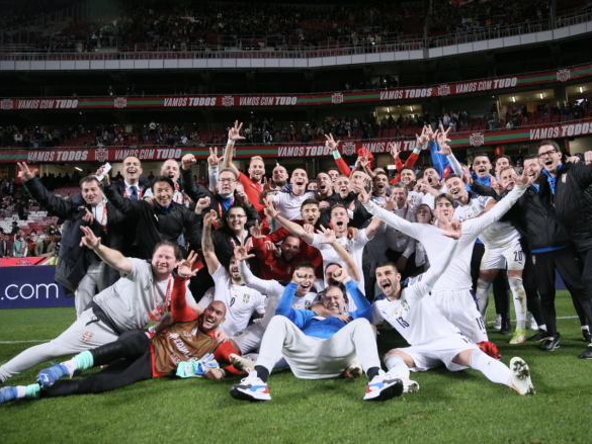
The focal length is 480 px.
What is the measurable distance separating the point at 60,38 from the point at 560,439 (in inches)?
1521

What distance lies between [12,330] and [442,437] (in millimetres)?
8355

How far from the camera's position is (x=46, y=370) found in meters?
4.06

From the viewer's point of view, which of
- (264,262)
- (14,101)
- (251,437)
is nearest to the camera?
(251,437)

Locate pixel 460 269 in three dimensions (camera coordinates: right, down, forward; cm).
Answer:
(187, 54, 549)

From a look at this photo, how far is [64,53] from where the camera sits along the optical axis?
32.4 m

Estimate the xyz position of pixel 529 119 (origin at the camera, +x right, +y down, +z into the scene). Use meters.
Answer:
(14.27, -6.24, 29.46)

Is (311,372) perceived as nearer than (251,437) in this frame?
No

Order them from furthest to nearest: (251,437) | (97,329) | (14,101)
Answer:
(14,101) → (97,329) → (251,437)

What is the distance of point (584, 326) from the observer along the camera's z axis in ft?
19.5

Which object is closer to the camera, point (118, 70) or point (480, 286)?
point (480, 286)

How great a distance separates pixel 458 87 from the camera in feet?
103

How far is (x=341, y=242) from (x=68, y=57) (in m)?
32.6

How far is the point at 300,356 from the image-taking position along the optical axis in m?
4.57

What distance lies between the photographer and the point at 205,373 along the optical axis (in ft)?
15.6

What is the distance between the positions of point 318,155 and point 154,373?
1068 inches

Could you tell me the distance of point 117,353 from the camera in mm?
4293

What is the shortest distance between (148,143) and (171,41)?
808 cm

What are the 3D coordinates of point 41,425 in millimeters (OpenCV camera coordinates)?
(-1812, 1451, 3471)

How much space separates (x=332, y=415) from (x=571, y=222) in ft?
11.7

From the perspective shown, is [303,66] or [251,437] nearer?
[251,437]

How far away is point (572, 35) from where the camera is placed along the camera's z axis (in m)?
28.7

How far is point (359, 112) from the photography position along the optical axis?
118 feet
